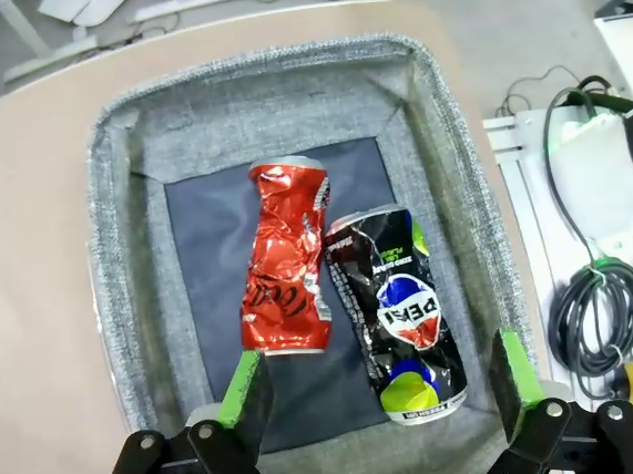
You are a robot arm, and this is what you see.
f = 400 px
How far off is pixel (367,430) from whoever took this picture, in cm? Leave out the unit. 25.6
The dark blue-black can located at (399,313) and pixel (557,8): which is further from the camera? pixel (557,8)
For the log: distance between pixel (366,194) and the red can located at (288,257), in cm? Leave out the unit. 8.5
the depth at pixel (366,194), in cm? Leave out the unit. 28.8
